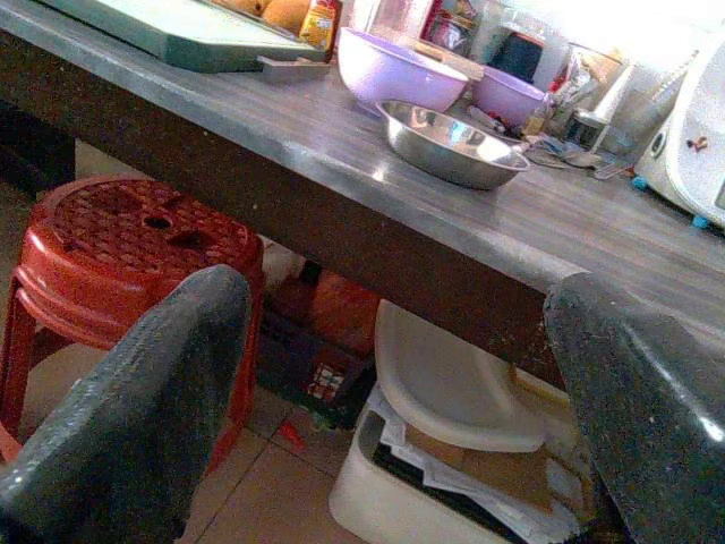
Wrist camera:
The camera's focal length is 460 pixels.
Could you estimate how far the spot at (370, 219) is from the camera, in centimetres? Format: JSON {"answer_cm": 32.5}
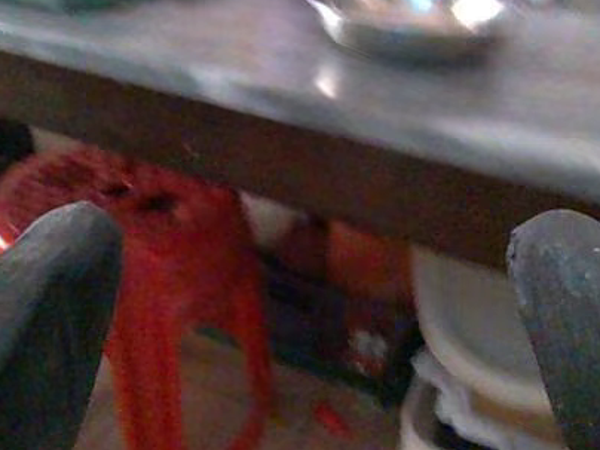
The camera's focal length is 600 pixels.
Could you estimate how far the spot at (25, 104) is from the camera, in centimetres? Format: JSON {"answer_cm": 46.4}
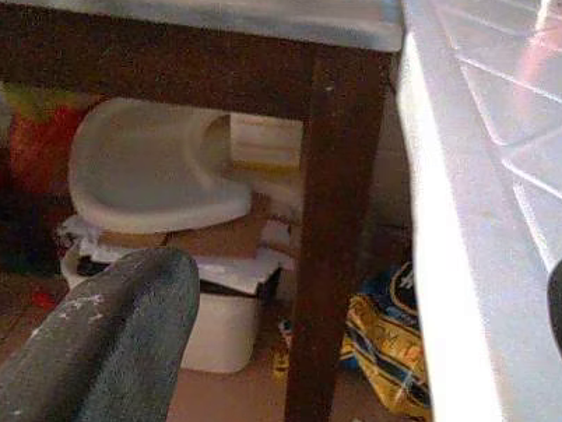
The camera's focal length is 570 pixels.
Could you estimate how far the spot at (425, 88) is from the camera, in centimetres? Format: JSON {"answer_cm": 31.8}
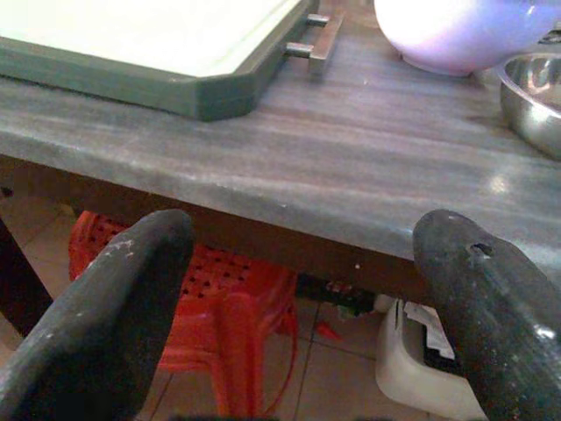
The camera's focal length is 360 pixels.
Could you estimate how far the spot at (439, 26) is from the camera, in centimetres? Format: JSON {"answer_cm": 23.7}
